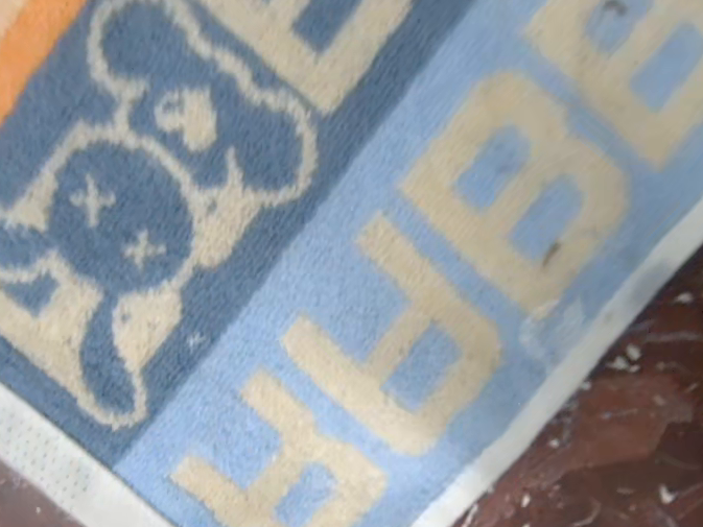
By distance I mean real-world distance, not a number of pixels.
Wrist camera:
how far is it pixel (517,381) to pixel (393,333)
Answer:
29 mm.
Estimate the camera's range to pixel (670,66).
Answer:
154 mm.
Estimate the real-world distance between pixel (404,101) and pixel (276,507).
Answer:
92 mm.
